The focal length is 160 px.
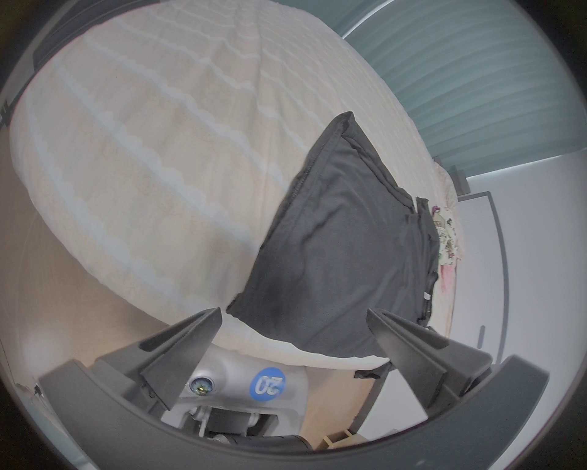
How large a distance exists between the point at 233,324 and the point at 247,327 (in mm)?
14

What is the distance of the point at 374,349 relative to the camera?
0.224m

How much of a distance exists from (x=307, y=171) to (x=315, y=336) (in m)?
0.198

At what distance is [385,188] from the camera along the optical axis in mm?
314

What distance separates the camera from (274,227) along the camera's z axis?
6.07 inches

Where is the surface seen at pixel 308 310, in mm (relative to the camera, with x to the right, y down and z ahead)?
(16, 82, 160)

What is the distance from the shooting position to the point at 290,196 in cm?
17.0

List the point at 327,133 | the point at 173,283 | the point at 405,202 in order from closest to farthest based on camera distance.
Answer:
the point at 173,283, the point at 327,133, the point at 405,202

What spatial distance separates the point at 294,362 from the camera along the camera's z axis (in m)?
0.166

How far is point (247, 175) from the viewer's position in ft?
0.503

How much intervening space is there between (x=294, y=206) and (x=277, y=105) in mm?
154

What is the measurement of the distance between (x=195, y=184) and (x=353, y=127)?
274 millimetres

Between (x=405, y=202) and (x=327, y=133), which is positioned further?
(x=405, y=202)

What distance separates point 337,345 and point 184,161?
269mm

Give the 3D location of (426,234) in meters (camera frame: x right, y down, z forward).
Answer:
(0.450, -0.001, 0.439)

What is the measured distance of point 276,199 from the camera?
0.166 metres

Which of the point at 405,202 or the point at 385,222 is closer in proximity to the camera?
the point at 385,222

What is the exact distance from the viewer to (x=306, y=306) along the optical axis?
161 millimetres

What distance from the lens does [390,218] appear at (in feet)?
0.998

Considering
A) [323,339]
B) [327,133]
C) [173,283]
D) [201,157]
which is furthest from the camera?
[327,133]

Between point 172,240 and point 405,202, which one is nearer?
point 172,240

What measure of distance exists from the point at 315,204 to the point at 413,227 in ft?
1.184

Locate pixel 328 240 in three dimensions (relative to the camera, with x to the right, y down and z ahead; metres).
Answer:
(0.045, 0.007, 0.196)
